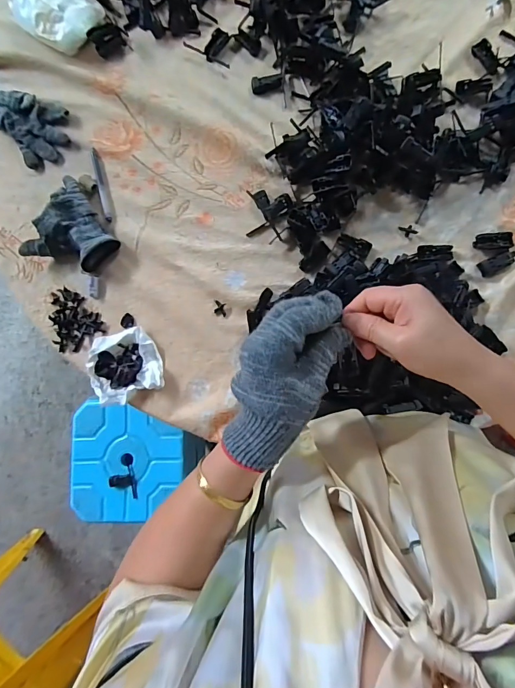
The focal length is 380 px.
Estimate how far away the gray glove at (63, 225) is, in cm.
56.2
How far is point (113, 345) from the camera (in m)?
0.534
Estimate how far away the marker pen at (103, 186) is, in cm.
58.8
